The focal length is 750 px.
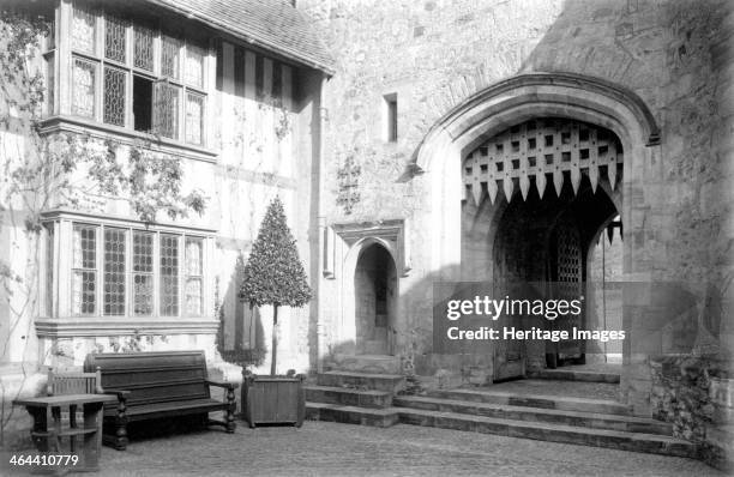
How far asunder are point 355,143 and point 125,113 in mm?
3654

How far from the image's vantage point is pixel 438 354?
10320 millimetres

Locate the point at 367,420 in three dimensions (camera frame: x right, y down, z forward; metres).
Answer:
(0.01, 2.28, 9.40)

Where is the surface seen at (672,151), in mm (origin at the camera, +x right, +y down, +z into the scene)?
(3444, -981, 8438)

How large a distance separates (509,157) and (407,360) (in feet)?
10.4

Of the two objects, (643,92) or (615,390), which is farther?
(615,390)

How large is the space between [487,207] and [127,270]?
5190 millimetres

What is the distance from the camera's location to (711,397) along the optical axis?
7043 mm

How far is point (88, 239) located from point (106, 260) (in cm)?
34

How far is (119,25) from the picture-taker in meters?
8.96

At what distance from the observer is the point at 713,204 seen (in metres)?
7.93

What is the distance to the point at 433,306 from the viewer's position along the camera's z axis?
10.4 m

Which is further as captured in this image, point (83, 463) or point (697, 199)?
point (697, 199)

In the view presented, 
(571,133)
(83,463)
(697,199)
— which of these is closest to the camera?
(83,463)

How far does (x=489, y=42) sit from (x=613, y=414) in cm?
502

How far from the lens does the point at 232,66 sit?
35.5 feet

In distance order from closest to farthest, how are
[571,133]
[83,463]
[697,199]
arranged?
[83,463]
[697,199]
[571,133]

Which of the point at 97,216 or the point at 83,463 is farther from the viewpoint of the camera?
the point at 97,216

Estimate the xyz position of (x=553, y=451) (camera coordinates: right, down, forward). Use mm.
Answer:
(1941, 2215, 7781)

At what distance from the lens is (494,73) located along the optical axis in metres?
9.99

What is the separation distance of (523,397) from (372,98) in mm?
4865

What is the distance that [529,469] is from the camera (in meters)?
6.92

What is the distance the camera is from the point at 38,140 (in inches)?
326
